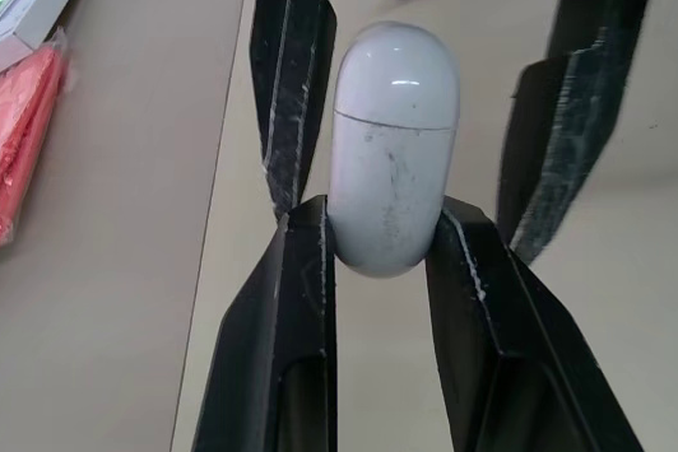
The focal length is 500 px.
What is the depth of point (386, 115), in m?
0.08
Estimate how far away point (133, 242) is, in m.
0.27
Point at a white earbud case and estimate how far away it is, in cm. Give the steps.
Position in the image: (391, 161)
Edge pixels: (382, 276), (403, 24)
Span in pixels = √((403 - 382)² + (276 - 24)²) = 253 px
True span ≈ 4.2 cm
Distance = focal length · true span / span in pixels = 500 · 4.2 / 253 = 8.3 cm
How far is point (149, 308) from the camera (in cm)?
23.7
